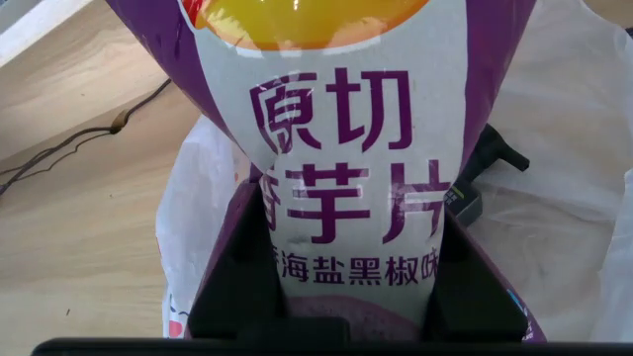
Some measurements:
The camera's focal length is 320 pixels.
Measured in 3D, the distance from the chip bag near column 336, row 148 to pixel column 72, row 196 is 53.1 centimeters.
A straight line from pixel column 153, row 252 to pixel column 119, row 164 would be 18.8 centimeters long.
Out of the chip bag near column 336, row 148 and pixel column 72, row 196, the one further from the camera is pixel column 72, row 196.
Pixel column 187, row 289 has a depth from the camera of 19.4 centimeters.
Compared with pixel column 156, row 261, pixel column 119, row 164 is farther from the lens by 13.0 centimeters.
Pixel column 153, row 252 appears at a camera distance of 32.8 centimeters.
Measured from the camera, pixel column 372, row 85 is 6.0 centimeters away.
Looking through the camera, pixel column 315, row 145 is about 6.4 centimeters away.
